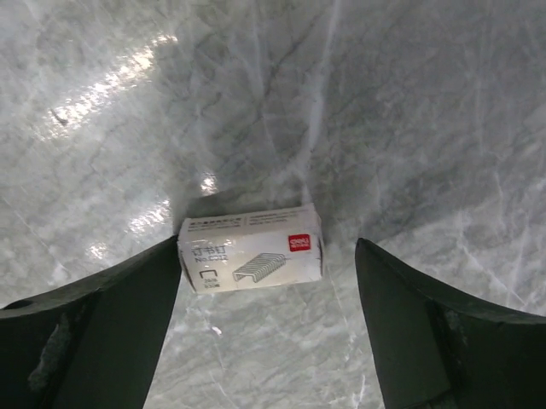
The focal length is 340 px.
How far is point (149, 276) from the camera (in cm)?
11.1
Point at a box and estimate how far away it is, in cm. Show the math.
Pixel: (271, 247)
Opposite edges: (180, 258), (322, 241)
Apparent span = √((322 − 180)² + (258 − 241)²) = 143 px
True span ≈ 5.6 cm
Distance = focal length × true span / apparent span = 340 × 5.6 / 143 = 13.3 cm
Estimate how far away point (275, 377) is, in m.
0.212
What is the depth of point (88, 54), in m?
0.107
